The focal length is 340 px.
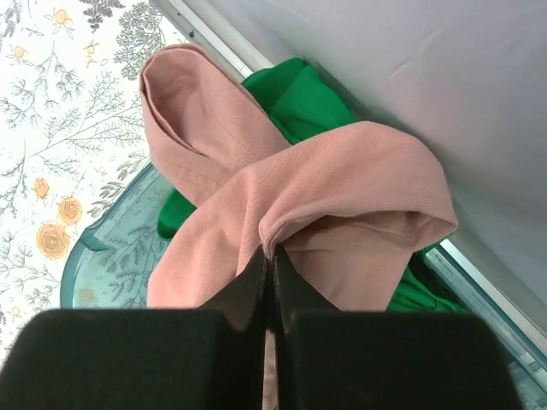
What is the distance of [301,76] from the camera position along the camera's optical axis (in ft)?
0.561

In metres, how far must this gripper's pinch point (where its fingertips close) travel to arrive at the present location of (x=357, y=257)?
0.039

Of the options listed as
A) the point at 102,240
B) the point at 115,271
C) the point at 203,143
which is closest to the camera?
the point at 203,143

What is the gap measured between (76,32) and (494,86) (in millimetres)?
364

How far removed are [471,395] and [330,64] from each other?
0.154 meters

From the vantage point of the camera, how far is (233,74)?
29.5 cm

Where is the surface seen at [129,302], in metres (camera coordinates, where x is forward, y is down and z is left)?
(0.337, 0.095, 0.146)

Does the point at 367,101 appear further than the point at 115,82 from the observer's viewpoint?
No

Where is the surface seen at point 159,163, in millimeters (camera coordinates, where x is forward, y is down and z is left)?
(191, -26, 65)

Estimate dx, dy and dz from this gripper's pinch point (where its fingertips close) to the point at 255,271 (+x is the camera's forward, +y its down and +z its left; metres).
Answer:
(-0.041, 0.001, 0.005)

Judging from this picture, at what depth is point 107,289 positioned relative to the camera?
340 mm

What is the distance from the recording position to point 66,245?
34.4 cm

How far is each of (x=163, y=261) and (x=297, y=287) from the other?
10.4 cm

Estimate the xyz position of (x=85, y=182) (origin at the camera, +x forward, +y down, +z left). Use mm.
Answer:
(331, -26, 187)

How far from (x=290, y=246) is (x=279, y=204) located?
0.020 meters

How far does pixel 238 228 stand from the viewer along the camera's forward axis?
0.516 ft

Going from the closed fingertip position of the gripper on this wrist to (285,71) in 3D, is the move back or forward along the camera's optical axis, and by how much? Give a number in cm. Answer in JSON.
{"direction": "forward", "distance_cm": 2.9}

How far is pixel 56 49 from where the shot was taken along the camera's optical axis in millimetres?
322

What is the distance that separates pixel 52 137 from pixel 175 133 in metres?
0.229

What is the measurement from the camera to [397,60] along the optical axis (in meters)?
0.109

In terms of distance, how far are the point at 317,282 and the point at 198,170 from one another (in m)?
0.090

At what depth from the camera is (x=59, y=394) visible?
2.9 centimetres

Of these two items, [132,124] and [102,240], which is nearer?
[102,240]

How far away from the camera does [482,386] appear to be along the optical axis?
29mm

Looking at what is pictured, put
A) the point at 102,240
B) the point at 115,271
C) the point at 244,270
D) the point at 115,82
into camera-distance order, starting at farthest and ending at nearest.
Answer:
the point at 115,271 → the point at 115,82 → the point at 102,240 → the point at 244,270

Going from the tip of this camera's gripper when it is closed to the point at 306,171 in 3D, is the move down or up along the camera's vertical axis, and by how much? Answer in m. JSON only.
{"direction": "up", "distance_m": 0.035}

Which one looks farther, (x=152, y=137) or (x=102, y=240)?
(x=102, y=240)
